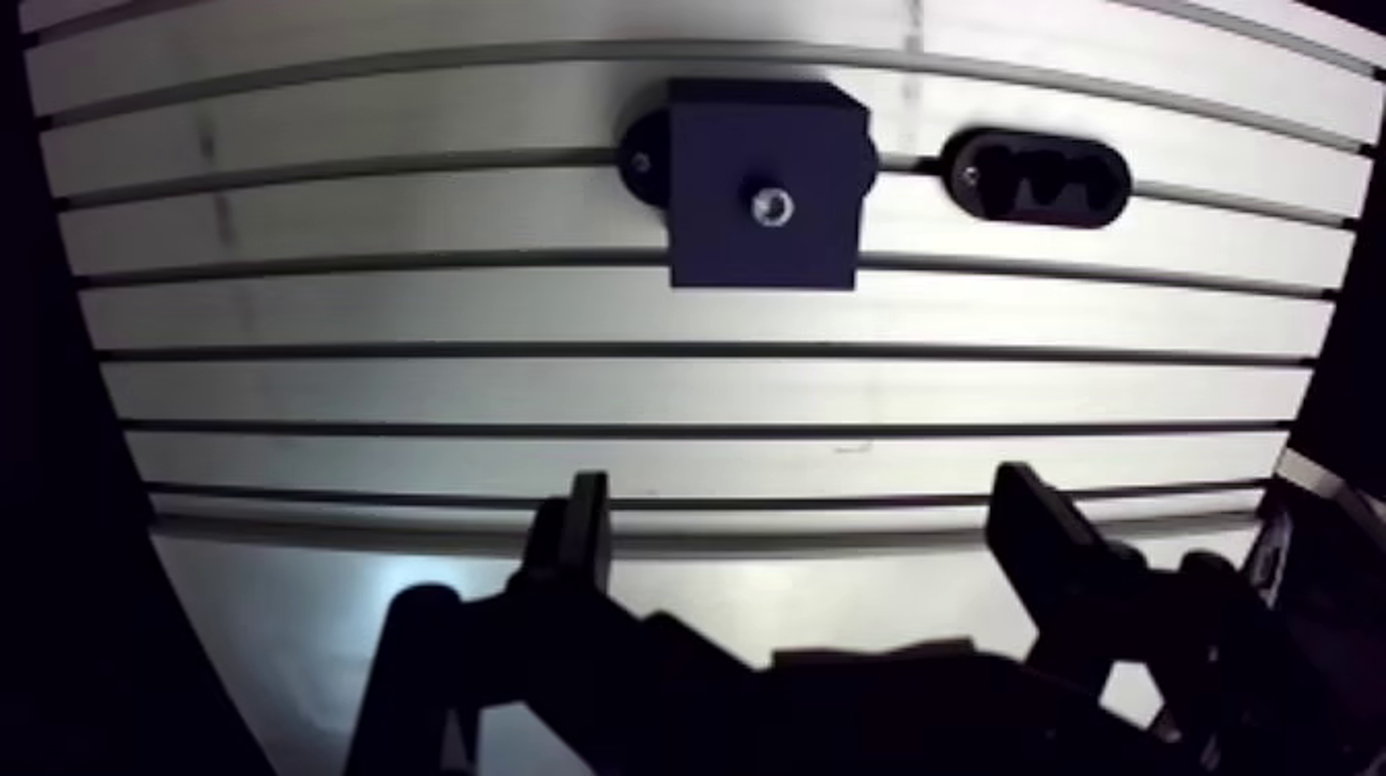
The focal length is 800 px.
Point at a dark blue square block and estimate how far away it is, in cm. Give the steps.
Location: (772, 155)
Endpoints: (671, 183), (869, 186)
Apparent size = sqrt((869 - 671)^2 + (186 - 183)^2) = 198 px
True size ≈ 7.6 cm
Distance from the camera = focal length * true size / apparent size = 800 * 7.6 / 198 = 30.7 cm
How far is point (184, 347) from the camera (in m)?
0.405
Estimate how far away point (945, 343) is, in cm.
40.0
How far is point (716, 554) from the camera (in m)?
0.460
